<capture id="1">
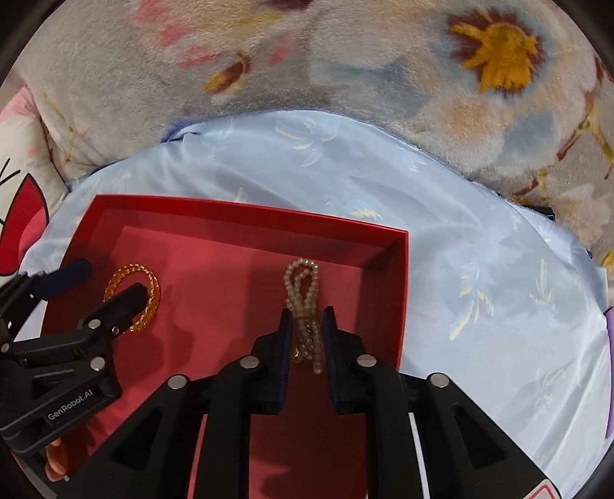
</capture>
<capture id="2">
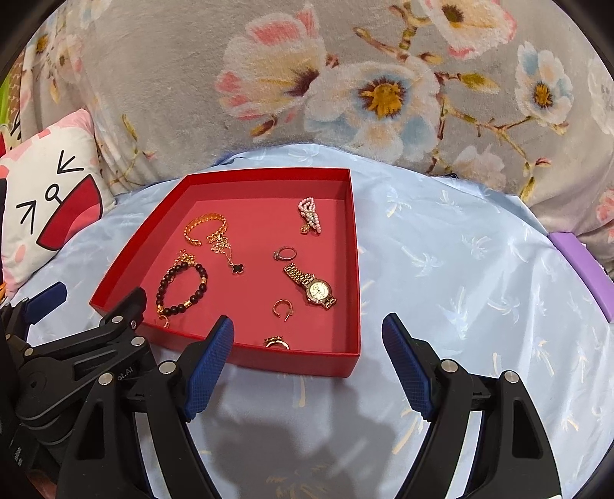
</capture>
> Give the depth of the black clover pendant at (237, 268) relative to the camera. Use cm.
24.1 cm
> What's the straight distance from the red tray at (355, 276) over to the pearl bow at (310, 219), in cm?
12.4 cm
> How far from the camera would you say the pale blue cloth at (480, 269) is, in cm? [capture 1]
13.5 cm
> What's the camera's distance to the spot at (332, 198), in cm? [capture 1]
15.9 cm
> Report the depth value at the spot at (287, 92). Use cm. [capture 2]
29.9 cm
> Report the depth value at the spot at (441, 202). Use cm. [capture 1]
14.5 cm
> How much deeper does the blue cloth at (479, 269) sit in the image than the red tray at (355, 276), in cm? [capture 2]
5.2 cm
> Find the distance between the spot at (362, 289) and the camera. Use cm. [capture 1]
14.6 cm
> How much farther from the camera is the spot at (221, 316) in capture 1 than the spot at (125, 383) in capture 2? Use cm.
8.1 cm
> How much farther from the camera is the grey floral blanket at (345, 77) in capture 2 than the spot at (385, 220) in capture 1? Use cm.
11.9 cm
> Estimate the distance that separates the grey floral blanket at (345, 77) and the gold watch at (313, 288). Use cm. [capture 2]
30.1 cm
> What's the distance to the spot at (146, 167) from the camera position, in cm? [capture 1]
20.4 cm
